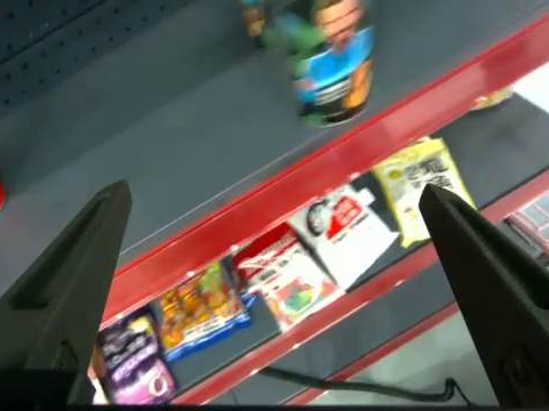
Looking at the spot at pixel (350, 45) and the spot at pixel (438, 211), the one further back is the spot at pixel (350, 45).
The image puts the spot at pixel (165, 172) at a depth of 32.6 cm.
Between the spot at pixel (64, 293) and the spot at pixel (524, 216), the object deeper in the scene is the spot at pixel (524, 216).
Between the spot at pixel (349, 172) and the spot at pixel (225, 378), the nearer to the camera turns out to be the spot at pixel (349, 172).
